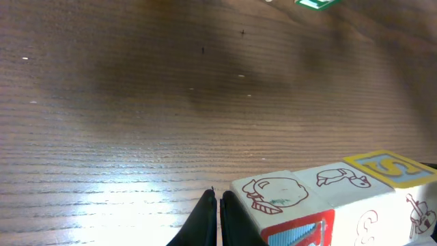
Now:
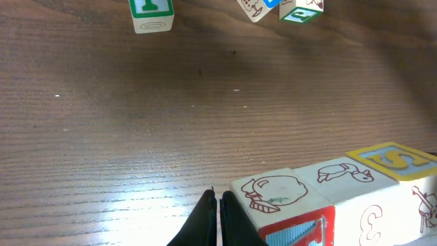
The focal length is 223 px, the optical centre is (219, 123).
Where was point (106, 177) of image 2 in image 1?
[81, 163]
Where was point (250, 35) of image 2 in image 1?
[262, 16]
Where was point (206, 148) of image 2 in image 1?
[202, 138]
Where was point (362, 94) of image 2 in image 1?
[369, 95]
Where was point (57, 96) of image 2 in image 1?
[25, 58]
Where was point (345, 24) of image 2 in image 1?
[359, 17]
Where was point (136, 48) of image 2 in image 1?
[130, 12]
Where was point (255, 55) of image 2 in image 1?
[265, 39]
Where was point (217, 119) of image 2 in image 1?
[217, 106]
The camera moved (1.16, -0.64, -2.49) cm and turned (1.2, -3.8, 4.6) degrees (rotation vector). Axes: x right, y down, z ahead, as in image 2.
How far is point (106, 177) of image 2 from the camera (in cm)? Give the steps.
Match in image 1: (81, 163)
Lens distortion: small
Corrected for the turn = (81, 163) rotated by (-1.2, 3.8, -4.6) degrees = (104, 176)
Parallax in x = 104 − 106 = -2 px, too small to triangulate
Depth by eye ≈ 17.9 cm
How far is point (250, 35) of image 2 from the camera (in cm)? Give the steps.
Match in image 1: (262, 16)
Lens distortion: small
Corrected for the turn = (262, 16) rotated by (-1.2, 3.8, -4.6) degrees = (268, 17)
Parallax in x = 268 − 250 = 18 px
Pixels from centre = 268 − 219 = 49 px
Depth = (focal length × move right − pixels from centre × move ahead) / parallax = (223 × 1.16 − 49 × (-2.49)) / 18 = (258.68 − (-122.01)) / 18 = 380.69 / 18 = 21.1 cm
